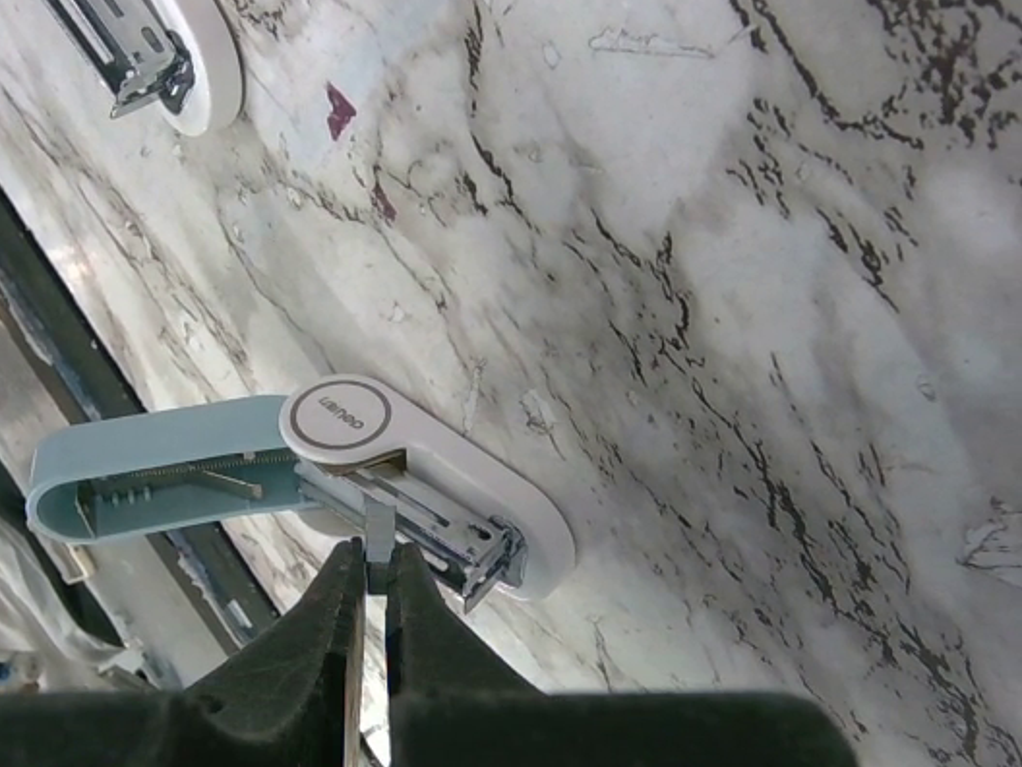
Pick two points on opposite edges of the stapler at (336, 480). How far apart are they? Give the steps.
Physical size: about 9.9 cm
Edges: (58, 433), (564, 519)
Size in pixels = sqrt((564 - 58)^2 + (519 - 433)^2) = 513 px
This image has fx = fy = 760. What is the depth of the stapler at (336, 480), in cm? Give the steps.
Distance = focal length * physical size / size in pixels = 760 * 9.9 / 513 = 14.7 cm
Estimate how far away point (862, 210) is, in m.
0.079
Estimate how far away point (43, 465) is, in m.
0.141
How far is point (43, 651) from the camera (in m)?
1.055
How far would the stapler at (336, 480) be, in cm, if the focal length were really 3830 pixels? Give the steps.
Distance = focal length * physical size / size in pixels = 3830 * 9.9 / 513 = 73.9 cm
